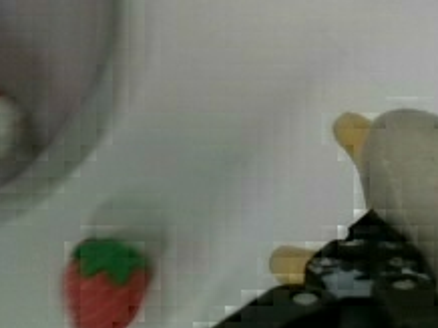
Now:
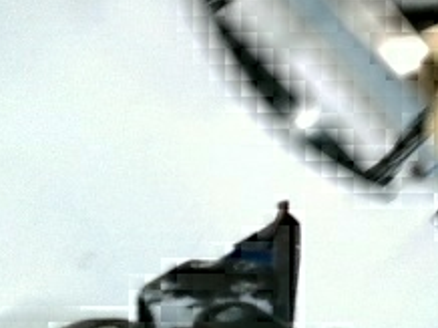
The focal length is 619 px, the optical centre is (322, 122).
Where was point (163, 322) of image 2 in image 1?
on the gripper
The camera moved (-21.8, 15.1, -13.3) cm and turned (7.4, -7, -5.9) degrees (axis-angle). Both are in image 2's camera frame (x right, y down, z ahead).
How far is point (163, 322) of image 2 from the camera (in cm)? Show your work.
Same point in image 1: it moves with the camera, so can't triangulate
Depth by eye ~ 10.9 cm
